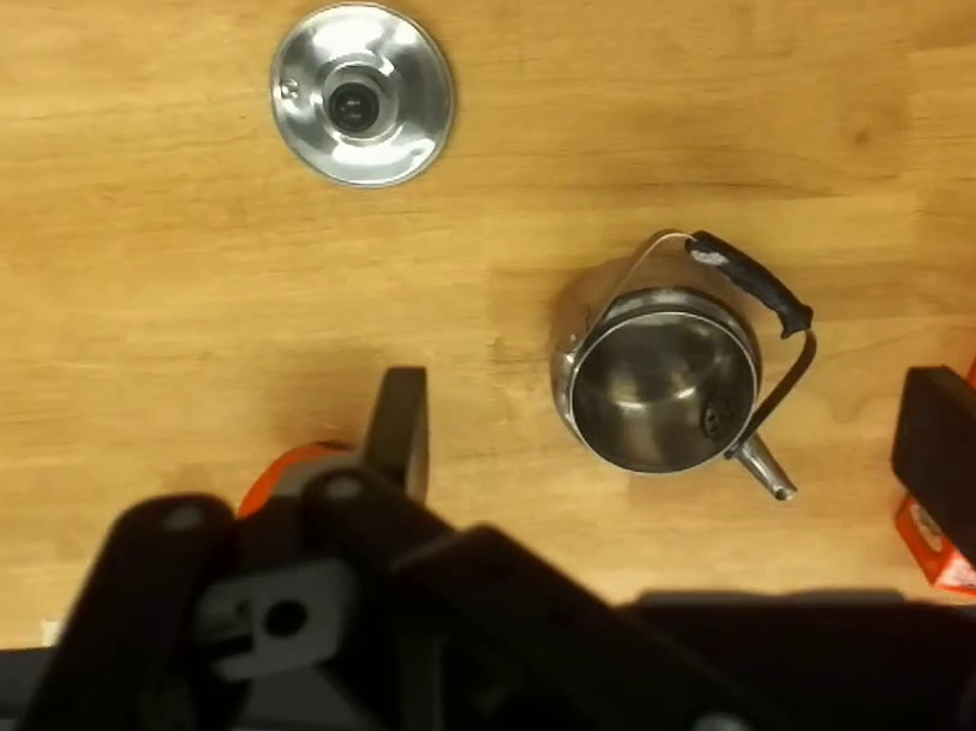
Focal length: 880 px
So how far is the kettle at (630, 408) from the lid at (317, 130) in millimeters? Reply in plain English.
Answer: The kettle and the lid are 225 millimeters apart.
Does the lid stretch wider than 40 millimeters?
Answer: yes
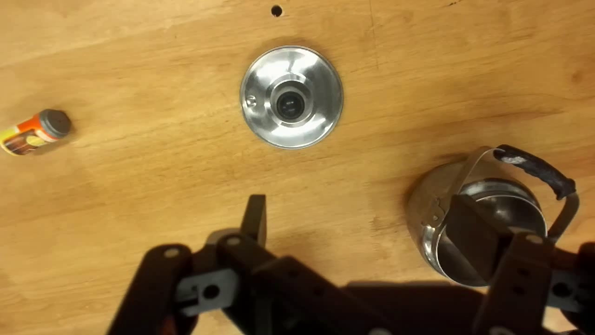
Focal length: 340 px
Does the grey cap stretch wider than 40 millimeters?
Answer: no
